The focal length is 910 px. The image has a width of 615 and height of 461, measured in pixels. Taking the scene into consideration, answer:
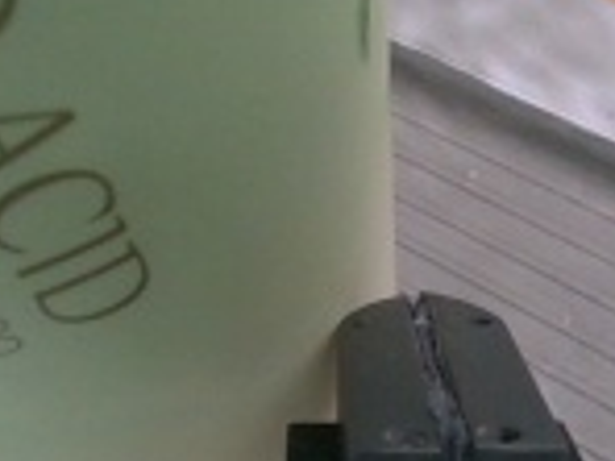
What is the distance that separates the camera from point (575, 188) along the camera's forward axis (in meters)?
0.204

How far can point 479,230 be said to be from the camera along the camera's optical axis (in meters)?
0.200

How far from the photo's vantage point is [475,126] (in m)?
0.216

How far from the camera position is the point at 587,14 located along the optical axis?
18.9cm

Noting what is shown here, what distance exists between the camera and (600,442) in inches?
6.73

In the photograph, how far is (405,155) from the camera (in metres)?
0.214

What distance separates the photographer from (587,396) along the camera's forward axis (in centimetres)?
17.6

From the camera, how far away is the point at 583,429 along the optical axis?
173 millimetres

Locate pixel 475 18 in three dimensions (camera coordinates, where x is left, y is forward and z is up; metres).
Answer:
(-0.039, 0.211, 0.048)

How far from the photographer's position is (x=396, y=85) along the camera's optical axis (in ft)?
0.740
